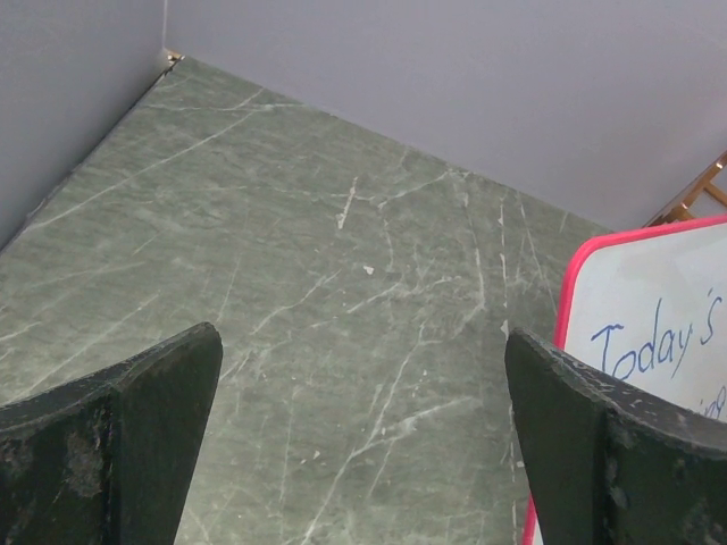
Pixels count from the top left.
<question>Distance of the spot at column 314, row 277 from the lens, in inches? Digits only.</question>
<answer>21.0</answer>
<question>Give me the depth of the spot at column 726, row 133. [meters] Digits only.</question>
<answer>0.666</answer>
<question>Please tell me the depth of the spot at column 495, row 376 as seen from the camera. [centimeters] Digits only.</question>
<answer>53.3</answer>
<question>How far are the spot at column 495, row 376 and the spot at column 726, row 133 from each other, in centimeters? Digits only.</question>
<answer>49.8</answer>
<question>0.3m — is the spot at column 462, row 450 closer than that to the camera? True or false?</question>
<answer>false</answer>
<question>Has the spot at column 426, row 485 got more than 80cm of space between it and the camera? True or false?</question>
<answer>false</answer>
